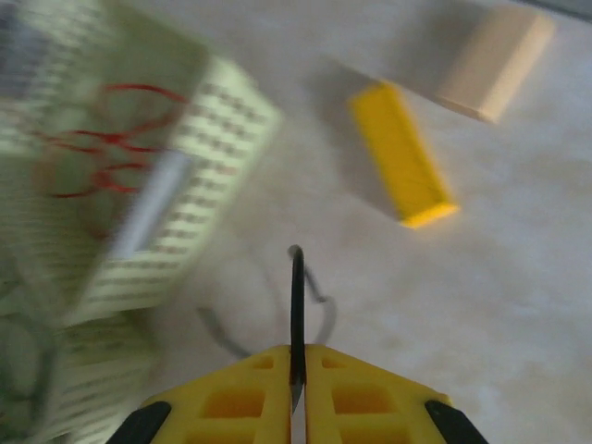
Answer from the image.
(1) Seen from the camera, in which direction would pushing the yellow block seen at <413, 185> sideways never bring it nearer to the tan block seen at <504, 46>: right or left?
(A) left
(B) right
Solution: A
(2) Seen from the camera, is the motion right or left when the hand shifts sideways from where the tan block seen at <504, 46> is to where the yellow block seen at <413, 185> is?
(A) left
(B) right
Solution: A
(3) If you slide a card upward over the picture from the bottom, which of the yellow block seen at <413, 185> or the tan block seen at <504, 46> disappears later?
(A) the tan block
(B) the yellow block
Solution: A
